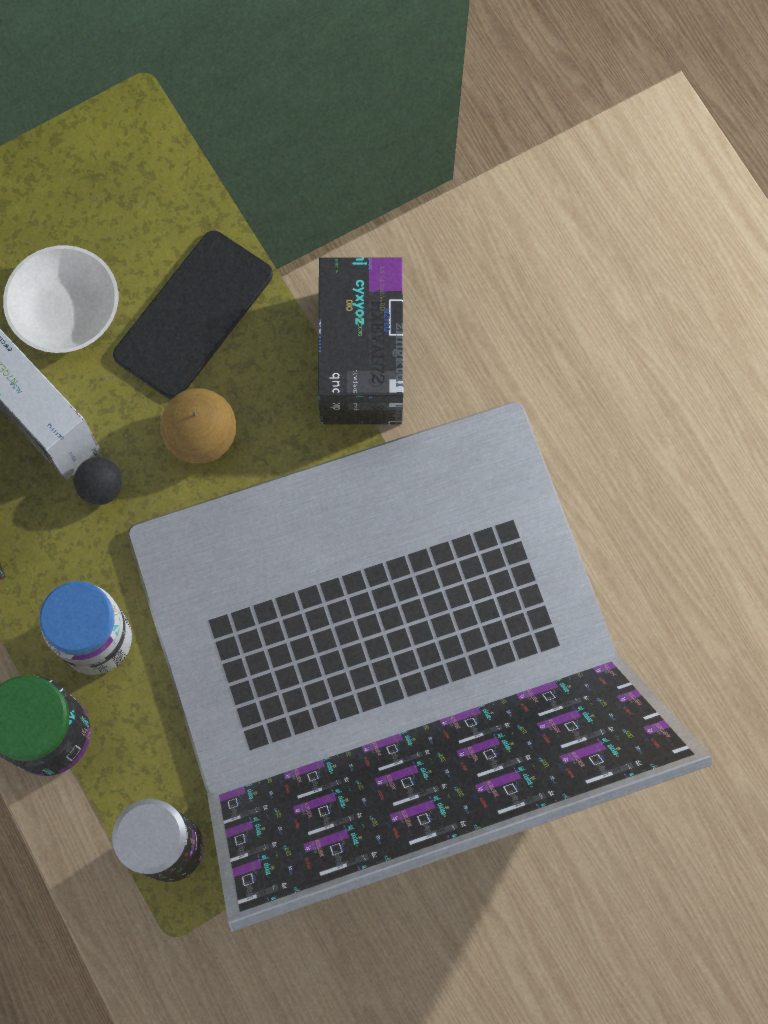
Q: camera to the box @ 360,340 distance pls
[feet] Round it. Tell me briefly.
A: The box @ 360,340 sits about 4 feet away.
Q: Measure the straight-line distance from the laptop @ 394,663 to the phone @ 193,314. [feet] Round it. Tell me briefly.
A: Looks like 1 foot.
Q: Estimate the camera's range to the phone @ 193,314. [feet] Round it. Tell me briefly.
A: Close to 5 feet.
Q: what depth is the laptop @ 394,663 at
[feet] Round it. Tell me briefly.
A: It's 4 feet away.
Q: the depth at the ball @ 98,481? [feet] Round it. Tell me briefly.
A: Roughly 5 feet.
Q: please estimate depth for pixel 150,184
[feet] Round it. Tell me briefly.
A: Roughly 5 feet from the viewpoint.
